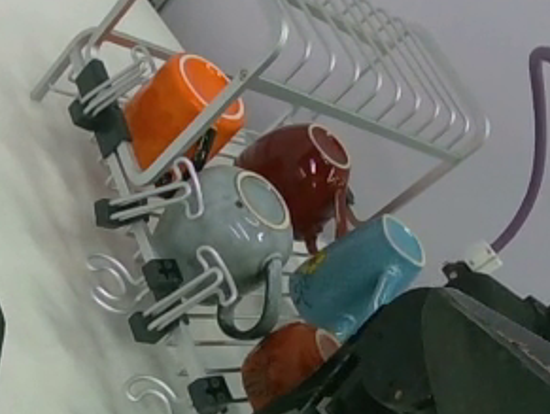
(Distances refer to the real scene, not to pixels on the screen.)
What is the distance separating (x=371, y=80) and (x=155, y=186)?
18.0 cm

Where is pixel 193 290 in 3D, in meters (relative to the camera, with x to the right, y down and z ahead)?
(-0.055, 0.056, 0.491)

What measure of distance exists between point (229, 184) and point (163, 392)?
157 mm

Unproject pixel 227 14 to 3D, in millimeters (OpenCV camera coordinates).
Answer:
(-64, -255, 979)

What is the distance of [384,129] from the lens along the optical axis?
609 mm

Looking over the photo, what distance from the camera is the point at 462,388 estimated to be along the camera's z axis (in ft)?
0.425

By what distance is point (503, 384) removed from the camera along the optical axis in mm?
111

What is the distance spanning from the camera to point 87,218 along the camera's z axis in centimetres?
60.8

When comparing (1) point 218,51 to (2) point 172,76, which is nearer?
(2) point 172,76

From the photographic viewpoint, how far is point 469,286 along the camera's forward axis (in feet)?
1.062

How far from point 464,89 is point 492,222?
19.9 cm

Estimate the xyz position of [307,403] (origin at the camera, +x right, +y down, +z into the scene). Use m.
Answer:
(0.018, 0.114, 0.430)

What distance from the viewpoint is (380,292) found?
62.0 cm

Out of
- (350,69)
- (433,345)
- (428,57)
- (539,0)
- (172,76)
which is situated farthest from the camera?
(539,0)

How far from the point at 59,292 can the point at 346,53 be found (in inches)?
10.67

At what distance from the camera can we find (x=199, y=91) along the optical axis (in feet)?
1.944

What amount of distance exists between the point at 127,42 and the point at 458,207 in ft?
1.387

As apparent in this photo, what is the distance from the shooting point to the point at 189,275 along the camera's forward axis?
50.5 cm

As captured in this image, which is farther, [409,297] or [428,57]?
[428,57]

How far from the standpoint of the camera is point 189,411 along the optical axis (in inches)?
18.16

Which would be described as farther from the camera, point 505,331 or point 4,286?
point 4,286

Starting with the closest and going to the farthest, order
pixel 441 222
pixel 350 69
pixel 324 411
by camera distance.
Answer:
pixel 324 411, pixel 350 69, pixel 441 222

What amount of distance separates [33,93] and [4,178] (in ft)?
0.394
